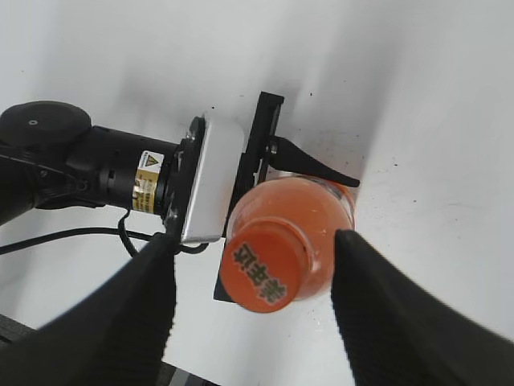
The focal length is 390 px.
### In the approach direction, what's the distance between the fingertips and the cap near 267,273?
~0.6 cm

